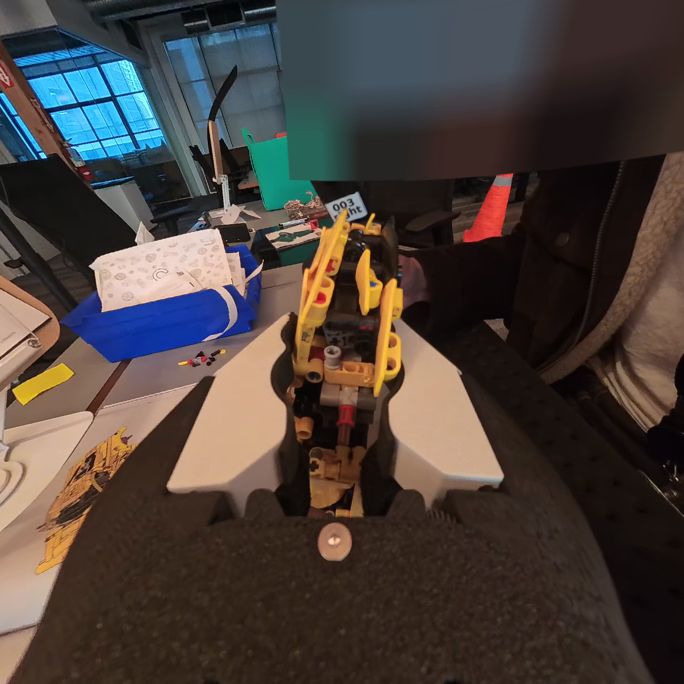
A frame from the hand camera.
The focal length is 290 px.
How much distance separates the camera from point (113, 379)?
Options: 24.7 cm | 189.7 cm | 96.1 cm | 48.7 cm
48.7 cm
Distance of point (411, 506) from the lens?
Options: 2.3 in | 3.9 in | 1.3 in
2.3 in
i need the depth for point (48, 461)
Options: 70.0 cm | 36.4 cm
36.4 cm
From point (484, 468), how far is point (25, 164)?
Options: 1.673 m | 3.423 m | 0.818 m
1.673 m
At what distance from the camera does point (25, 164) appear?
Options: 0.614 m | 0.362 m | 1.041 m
1.041 m
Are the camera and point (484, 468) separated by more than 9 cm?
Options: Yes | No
No
